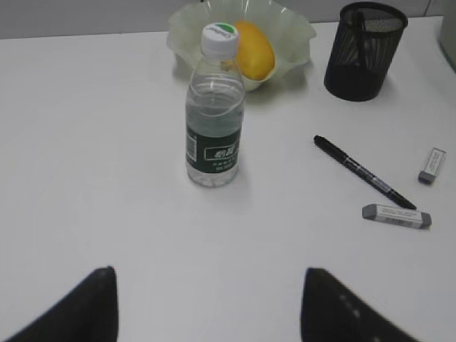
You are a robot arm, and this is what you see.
Question: Where along the depth axis is the bottle, counting from the camera? Answer in a sentence.
Answer: Measured from the camera, the bottle is 38.3 centimetres away.

Question: Find the true width of the bottle. Answer in a sentence.
Answer: Measured across, the bottle comes to 5.5 centimetres.

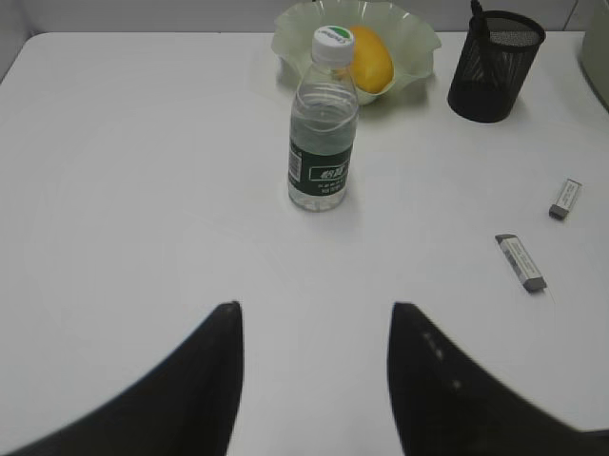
Question: Where along the depth axis is the bottle, counting from the camera? Answer in a sentence.
Answer: Measured from the camera, the bottle is 38.4 centimetres away.

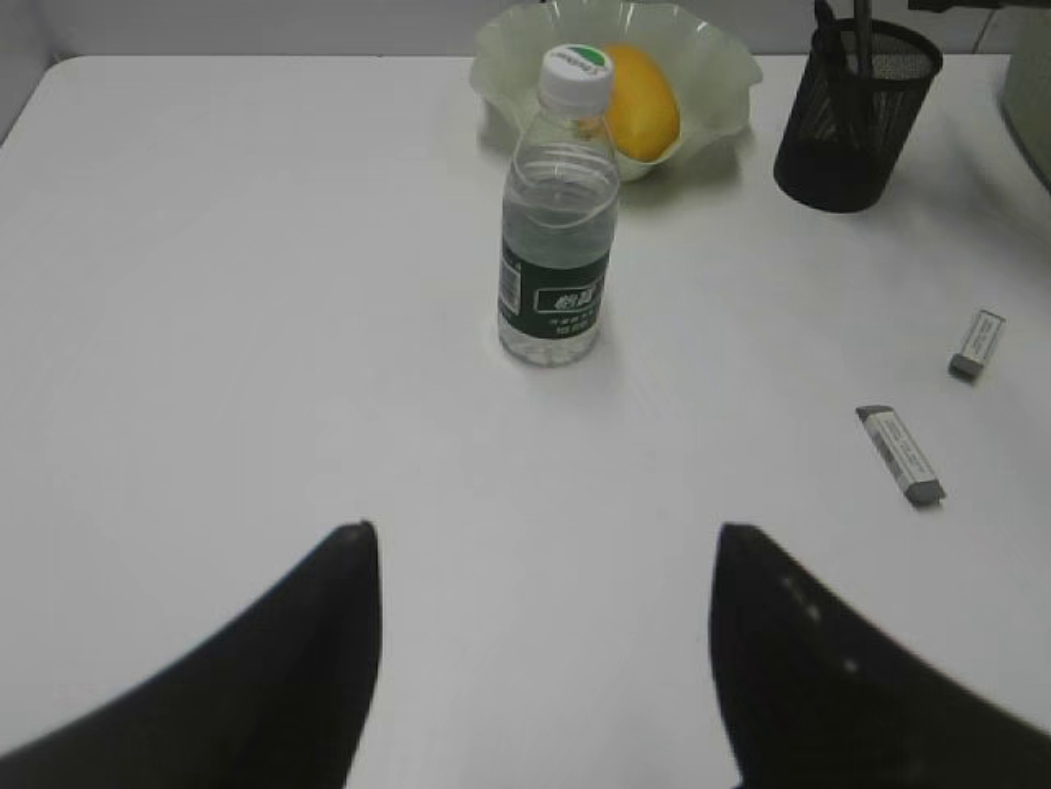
Question: Where along the depth axis is the bottle, counting from the camera? Answer in a sentence.
Answer: Measured from the camera, the bottle is 39.4 centimetres away.

